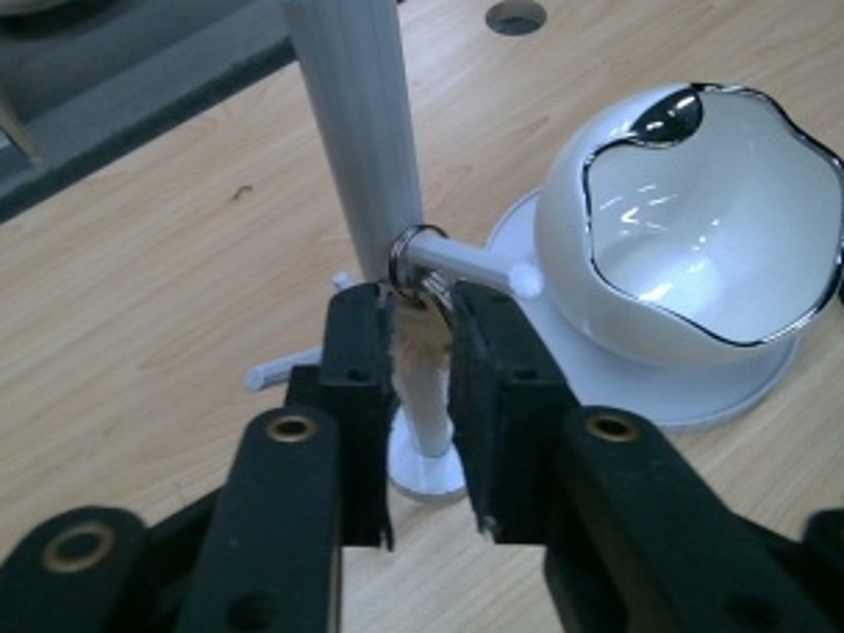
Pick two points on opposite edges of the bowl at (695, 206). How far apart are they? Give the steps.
Real span ~ 12.2 cm
Edge pixels: (694, 84), (694, 365)
Span in the image = 365 - 84 = 281 px
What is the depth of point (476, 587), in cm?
28.1
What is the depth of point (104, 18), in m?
1.64
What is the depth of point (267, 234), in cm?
40.9
